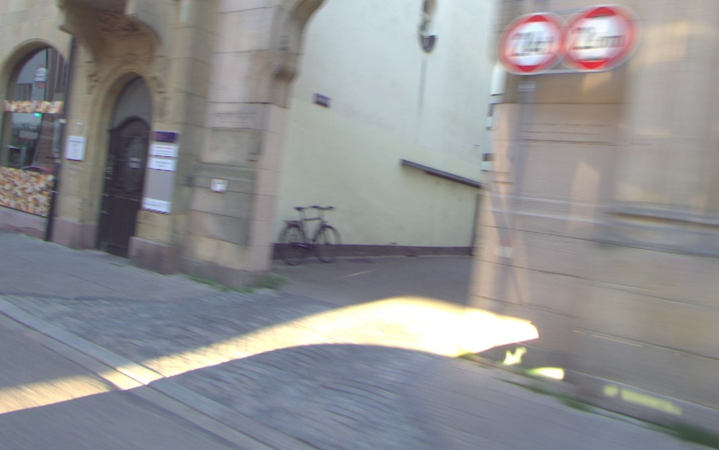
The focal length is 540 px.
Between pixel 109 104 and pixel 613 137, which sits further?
pixel 109 104

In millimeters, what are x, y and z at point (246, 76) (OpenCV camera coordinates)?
(-1657, -2080, 7813)

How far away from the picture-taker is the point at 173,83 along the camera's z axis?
8.11 meters

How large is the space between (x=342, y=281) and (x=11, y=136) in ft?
27.9

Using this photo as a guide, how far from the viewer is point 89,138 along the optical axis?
30.9 feet

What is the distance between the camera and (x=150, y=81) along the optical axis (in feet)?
27.6

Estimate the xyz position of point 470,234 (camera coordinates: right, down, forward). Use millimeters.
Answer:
(3639, 276, 17714)

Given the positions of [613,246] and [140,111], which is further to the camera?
[140,111]

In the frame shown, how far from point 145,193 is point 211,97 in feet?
5.91

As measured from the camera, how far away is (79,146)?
949cm

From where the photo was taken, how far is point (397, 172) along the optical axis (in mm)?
13359

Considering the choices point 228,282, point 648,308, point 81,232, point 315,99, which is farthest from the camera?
point 315,99

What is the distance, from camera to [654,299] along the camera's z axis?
4.26 meters

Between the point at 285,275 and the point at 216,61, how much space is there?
3.41 metres

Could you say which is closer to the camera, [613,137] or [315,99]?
[613,137]

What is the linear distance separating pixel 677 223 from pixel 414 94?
9896 mm

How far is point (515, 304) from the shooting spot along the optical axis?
5.38 metres

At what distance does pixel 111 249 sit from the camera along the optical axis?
9398 millimetres

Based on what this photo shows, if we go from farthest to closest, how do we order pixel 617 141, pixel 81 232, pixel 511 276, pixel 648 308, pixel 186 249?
pixel 81 232, pixel 186 249, pixel 511 276, pixel 617 141, pixel 648 308

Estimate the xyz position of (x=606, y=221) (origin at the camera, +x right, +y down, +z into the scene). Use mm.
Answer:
(2271, -33, 4971)

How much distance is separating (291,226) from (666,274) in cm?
647

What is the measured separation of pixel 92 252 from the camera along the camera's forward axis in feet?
31.4

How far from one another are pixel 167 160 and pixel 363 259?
5.48 meters
